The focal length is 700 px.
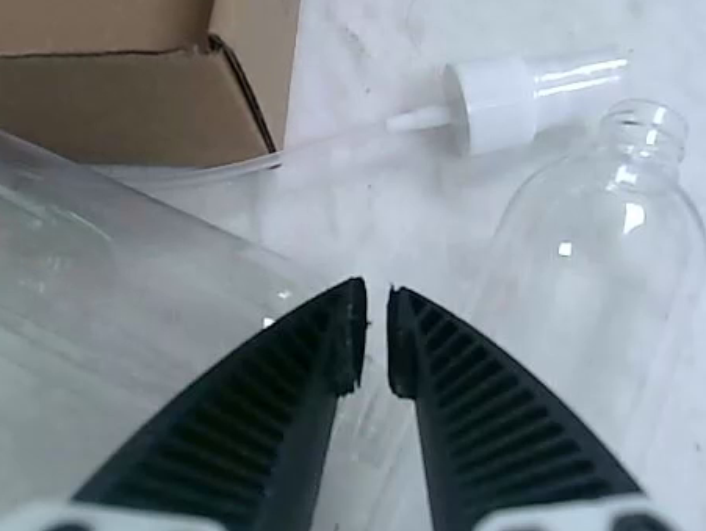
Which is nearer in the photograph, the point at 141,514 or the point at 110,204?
the point at 141,514

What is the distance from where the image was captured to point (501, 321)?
16.5 centimetres

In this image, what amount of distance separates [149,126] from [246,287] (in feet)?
0.141

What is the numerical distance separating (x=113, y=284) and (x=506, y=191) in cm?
9.8

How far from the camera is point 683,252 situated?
0.166 m

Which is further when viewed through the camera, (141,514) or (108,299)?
(108,299)

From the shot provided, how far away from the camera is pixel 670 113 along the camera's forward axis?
17.8cm

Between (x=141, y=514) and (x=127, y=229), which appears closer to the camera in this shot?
(x=141, y=514)

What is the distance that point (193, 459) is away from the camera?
0.308ft

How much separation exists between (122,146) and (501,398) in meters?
0.112

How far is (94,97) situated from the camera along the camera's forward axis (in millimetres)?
148

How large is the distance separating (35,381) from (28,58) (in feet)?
0.243

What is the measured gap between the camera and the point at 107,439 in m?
0.164

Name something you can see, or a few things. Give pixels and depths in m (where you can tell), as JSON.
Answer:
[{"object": "loose white sprayer", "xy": [500, 97], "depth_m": 0.172}, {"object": "capless clear bottle", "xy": [600, 252]}]

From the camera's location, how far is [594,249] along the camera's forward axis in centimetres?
16.8

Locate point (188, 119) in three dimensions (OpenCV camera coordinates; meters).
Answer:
(-0.036, -0.032, 0.156)

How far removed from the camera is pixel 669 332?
0.161 m

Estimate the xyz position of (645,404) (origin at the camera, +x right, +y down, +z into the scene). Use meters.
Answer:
(0.066, 0.031, 0.156)
